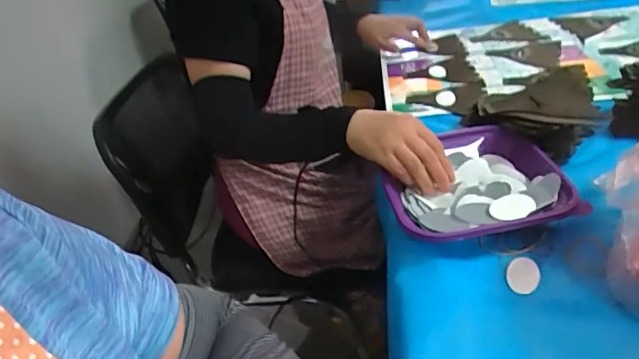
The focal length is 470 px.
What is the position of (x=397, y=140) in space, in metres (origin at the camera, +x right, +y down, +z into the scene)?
(0.088, -0.044, 0.534)

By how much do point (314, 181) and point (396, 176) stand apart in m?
0.368

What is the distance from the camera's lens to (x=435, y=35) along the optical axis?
1049 mm

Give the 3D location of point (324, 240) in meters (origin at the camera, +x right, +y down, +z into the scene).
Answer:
(0.010, 0.116, 0.893)

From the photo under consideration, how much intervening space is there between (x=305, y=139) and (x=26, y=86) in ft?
4.615

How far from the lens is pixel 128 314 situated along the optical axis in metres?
0.281

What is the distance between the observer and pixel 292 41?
0.751 meters

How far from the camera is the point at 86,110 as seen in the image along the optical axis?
1.611 meters

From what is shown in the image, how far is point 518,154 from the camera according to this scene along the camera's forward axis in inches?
23.13

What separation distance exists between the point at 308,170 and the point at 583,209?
1.652 ft

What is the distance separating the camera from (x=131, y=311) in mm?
284

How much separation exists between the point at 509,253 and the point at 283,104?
475 millimetres

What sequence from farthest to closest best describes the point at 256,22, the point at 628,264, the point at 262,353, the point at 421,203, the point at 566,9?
the point at 566,9 > the point at 256,22 > the point at 421,203 > the point at 628,264 > the point at 262,353

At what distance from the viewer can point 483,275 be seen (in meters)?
0.454

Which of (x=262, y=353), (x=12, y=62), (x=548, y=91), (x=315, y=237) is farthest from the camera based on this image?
(x=12, y=62)

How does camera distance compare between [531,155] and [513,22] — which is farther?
[513,22]

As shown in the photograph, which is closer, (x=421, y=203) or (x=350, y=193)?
(x=421, y=203)

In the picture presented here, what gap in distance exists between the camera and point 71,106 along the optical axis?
1629 mm

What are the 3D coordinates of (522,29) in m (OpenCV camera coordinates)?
(0.454, -0.335, 1.055)

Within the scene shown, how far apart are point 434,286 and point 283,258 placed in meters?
0.513

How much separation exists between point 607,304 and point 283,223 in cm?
58.3

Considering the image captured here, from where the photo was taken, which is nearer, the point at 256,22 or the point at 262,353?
the point at 262,353

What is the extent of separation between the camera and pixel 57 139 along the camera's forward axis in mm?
1608
